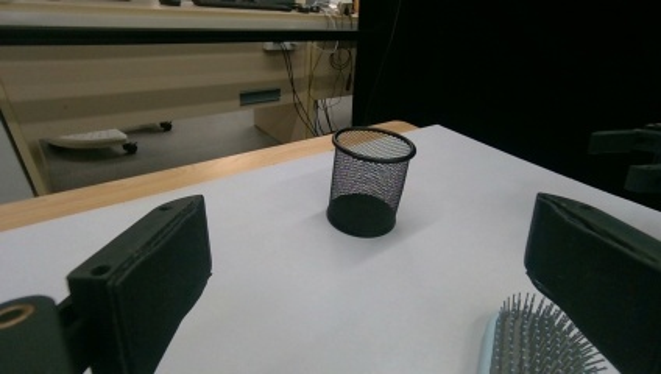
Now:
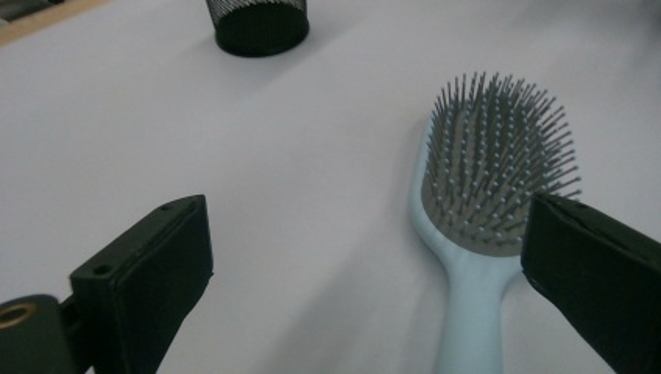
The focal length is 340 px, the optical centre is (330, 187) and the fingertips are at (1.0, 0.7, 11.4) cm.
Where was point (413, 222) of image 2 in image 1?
out of view
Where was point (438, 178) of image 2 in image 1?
[505, 373]
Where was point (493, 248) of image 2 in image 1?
out of view
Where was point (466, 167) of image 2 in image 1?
[525, 369]
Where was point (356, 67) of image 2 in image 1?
[431, 261]
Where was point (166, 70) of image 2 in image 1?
[289, 231]
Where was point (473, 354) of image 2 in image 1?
out of view
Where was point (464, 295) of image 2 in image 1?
out of view
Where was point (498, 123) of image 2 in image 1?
[548, 340]
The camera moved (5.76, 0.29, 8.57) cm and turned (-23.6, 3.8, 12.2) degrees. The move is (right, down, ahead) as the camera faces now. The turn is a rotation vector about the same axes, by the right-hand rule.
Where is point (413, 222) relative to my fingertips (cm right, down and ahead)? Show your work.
Same point in image 1: out of view, so can't triangulate
Depth by eye ≈ 16.8 cm
Right of the camera = (x − centre x) × depth ÷ focal length = (413 − 330) × 16.8 ÷ 340 = 4.1 cm
Down from the camera = (y − centre y) × depth ÷ focal length = (222 − 187) × 16.8 ÷ 340 = 1.7 cm
From the fingertips = (right, down, depth) − fingertips = (4.1, 1.7, 16.8) − (1.0, 0.7, 11.4) = (3.1, 1.0, 5.4) cm
Between the fingers? no
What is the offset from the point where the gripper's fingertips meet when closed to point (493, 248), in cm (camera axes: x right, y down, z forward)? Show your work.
Same point in image 1: out of view, so can't triangulate
Depth by eye ≈ 15.0 cm
Right of the camera = (x − centre x) × depth ÷ focal length = (493 − 330) × 15.0 ÷ 340 = 7.2 cm
Down from the camera = (y − centre y) × depth ÷ focal length = (248 − 187) × 15.0 ÷ 340 = 2.7 cm
From the fingertips = (right, down, depth) − fingertips = (7.2, 2.7, 15.0) − (1.0, 0.7, 11.4) = (6.2, 2.0, 3.6) cm
Between the fingers? no
